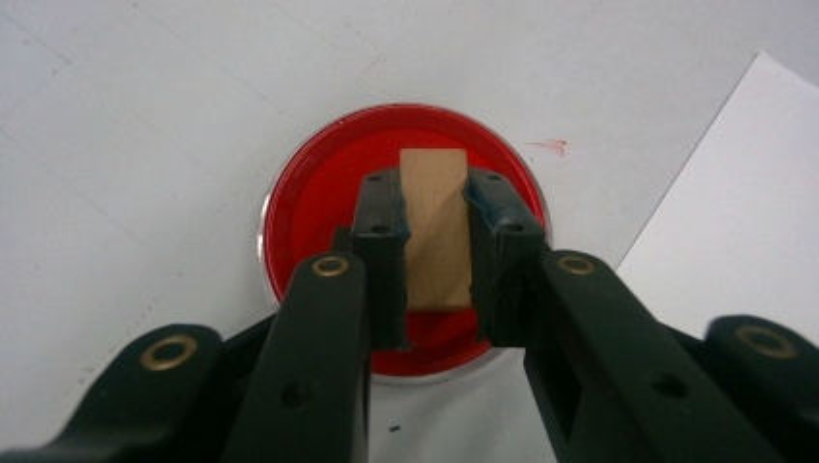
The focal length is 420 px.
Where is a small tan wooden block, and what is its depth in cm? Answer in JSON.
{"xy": [433, 168], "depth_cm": 8.8}
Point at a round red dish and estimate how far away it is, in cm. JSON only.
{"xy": [354, 149], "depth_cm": 12.0}
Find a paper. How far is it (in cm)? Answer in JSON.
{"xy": [721, 259], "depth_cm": 12.7}
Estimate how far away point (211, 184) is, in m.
0.130
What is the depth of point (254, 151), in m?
0.133
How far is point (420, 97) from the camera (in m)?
0.140
